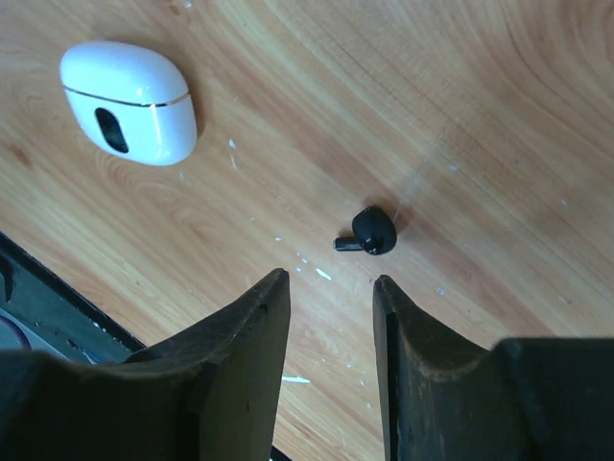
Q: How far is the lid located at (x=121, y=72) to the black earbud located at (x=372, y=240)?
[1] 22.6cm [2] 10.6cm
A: 2
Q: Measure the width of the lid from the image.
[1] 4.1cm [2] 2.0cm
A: 2
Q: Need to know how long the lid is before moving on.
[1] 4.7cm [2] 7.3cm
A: 1
